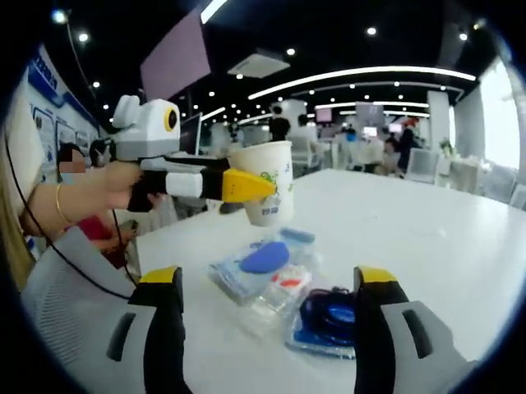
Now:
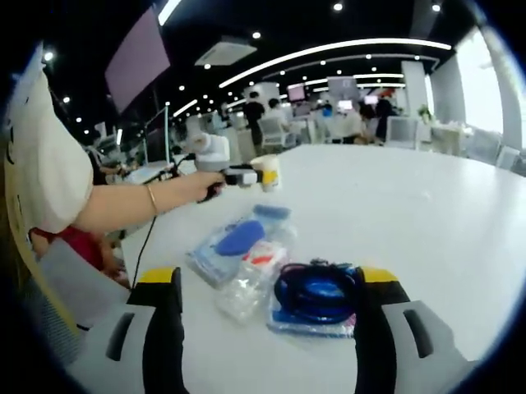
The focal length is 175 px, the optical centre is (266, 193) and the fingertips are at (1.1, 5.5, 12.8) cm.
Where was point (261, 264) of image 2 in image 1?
[290, 287]
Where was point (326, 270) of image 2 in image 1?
[347, 298]
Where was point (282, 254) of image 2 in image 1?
[308, 278]
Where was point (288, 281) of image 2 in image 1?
[312, 305]
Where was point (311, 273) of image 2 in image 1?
[333, 299]
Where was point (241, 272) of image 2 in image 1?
[267, 292]
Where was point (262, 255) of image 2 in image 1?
[291, 279]
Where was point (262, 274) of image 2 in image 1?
[290, 296]
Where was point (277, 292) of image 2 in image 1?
[302, 315]
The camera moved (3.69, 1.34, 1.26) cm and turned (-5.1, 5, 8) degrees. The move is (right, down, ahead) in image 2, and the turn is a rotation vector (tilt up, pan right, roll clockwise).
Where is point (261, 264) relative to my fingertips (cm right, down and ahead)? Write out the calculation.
Same point in image 1: (290, 287)
Lens distortion: too large to triangulate
Depth by eye ≈ 21.6 cm
Right of the camera ≈ -0.6 cm
Down from the camera ≈ 9.3 cm
From the fingertips = (right, down, depth) − fingertips = (-0.6, 9.3, 21.6) − (1.1, 5.5, 12.8) = (-1.7, 3.8, 8.8) cm
Between the fingers? no
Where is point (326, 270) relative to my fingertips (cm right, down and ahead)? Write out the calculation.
Same point in image 1: (347, 298)
Lens distortion: too large to triangulate
Depth by eye ≈ 21.5 cm
Right of the camera ≈ 8.3 cm
Down from the camera ≈ 10.6 cm
From the fingertips = (right, down, depth) − fingertips = (8.3, 10.6, 21.5) − (1.1, 5.5, 12.8) = (7.2, 5.1, 8.7) cm
Between the fingers? no
